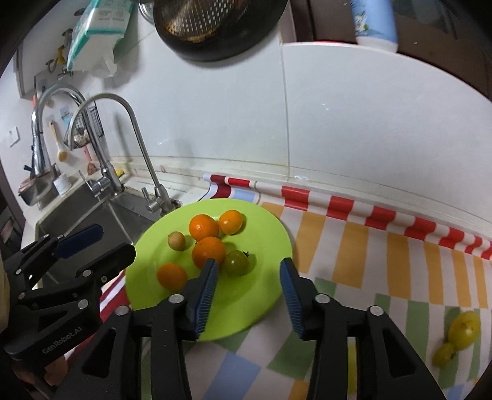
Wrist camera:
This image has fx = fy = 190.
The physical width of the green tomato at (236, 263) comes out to 3.0 centimeters.
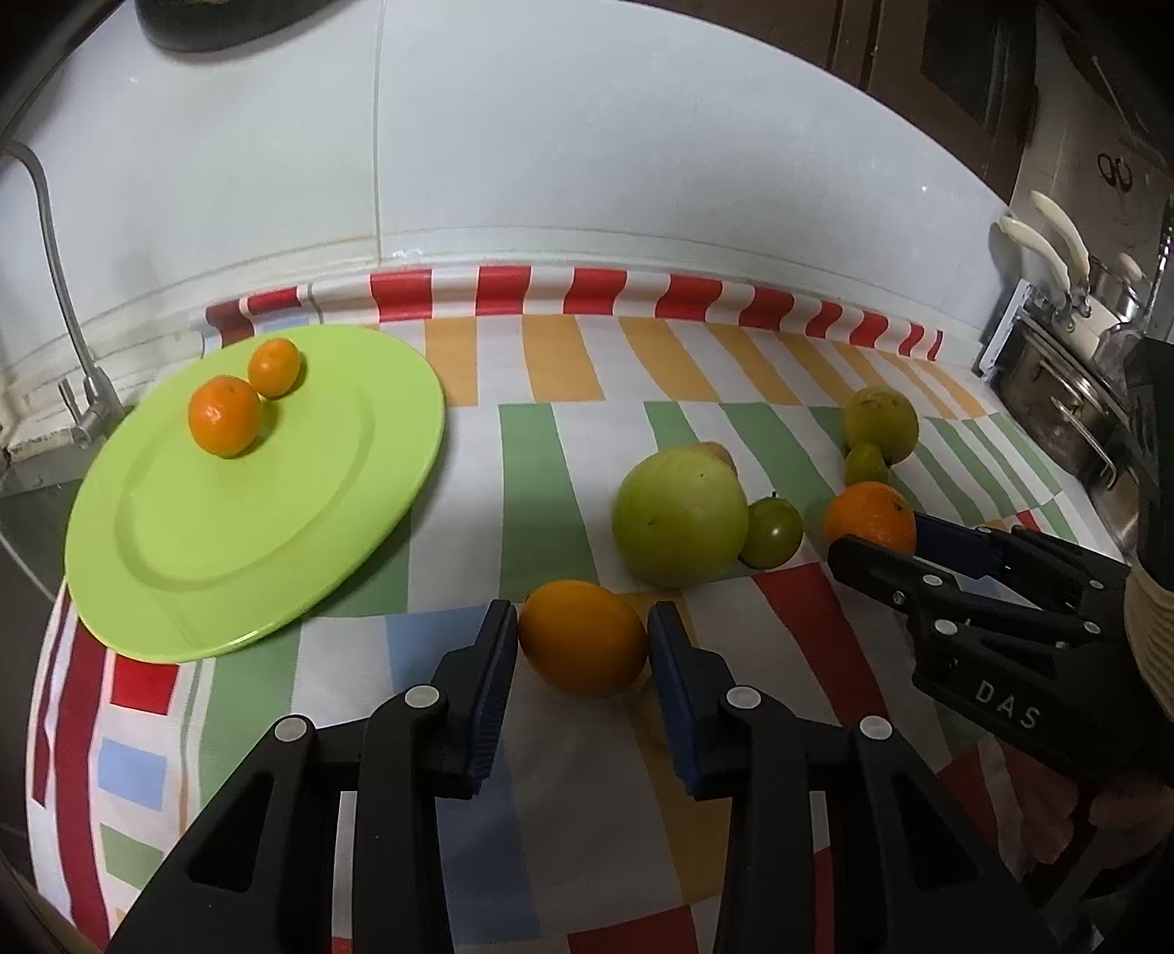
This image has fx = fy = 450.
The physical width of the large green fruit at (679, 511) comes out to 4.7 centimeters.
